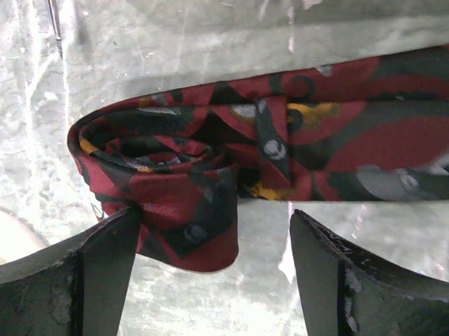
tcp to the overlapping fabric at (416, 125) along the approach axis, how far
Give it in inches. The overlapping fabric at (416, 125): 0.7 in.
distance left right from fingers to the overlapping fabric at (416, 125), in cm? Around 8.1 cm to the right.
